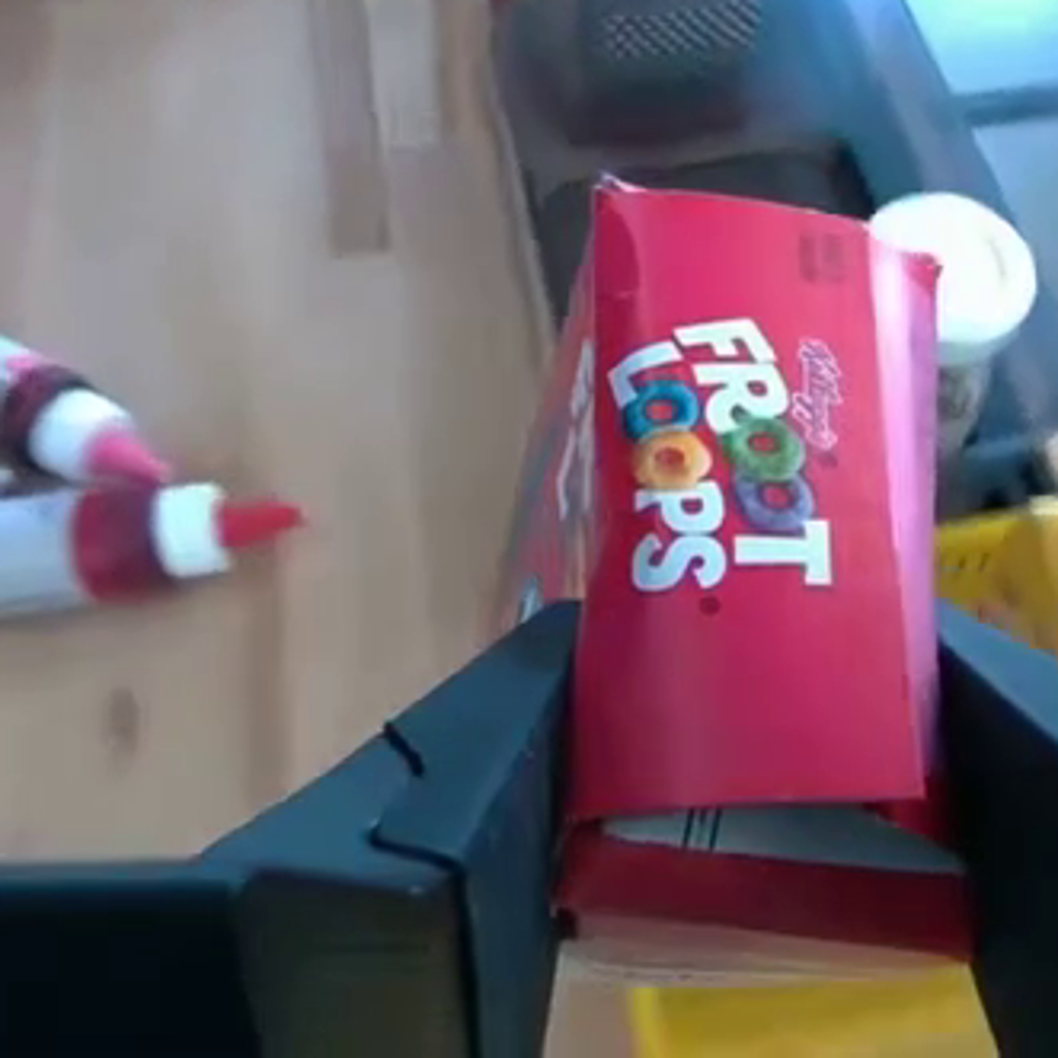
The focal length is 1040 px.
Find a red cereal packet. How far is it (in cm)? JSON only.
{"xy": [730, 445], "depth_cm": 9.3}
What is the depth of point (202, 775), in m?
0.30
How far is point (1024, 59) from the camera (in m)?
1.71
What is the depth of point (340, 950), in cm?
4.1
